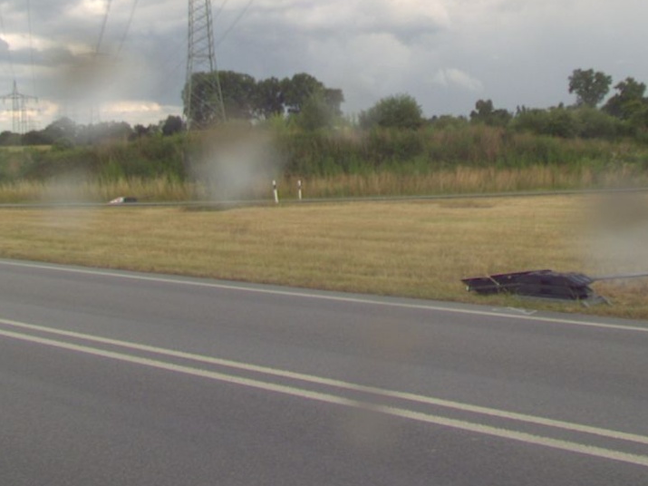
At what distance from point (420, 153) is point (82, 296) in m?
48.5

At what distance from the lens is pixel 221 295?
1219cm

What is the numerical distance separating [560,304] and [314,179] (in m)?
45.8

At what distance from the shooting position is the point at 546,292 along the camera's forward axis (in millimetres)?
10793

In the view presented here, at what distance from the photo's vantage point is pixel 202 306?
36.2 feet

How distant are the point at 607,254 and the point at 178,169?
1804 inches

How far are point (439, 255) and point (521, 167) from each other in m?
40.9

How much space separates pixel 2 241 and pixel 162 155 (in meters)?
36.6

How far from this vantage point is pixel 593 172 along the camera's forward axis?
57.6 m

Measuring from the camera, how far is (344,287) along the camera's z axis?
12.5 metres

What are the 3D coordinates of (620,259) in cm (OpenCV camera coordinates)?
(497, 26, 1536)

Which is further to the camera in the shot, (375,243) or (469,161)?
(469,161)

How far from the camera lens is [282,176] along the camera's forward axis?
57888 millimetres

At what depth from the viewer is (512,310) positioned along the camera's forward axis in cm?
1030

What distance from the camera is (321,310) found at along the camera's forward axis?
10400mm

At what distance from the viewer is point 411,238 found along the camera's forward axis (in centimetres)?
2109

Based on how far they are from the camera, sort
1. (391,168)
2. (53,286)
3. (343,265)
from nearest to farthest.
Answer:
1. (53,286)
2. (343,265)
3. (391,168)

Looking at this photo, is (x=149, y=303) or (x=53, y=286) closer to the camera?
(x=149, y=303)

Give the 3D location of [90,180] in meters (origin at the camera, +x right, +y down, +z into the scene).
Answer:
(-15.55, -4.03, 59.53)

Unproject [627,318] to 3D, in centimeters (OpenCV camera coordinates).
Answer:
(319, 76, 970)

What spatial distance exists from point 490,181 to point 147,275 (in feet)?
141

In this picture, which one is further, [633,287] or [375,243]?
[375,243]

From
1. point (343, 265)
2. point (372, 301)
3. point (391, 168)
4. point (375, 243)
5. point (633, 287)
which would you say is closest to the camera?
point (372, 301)
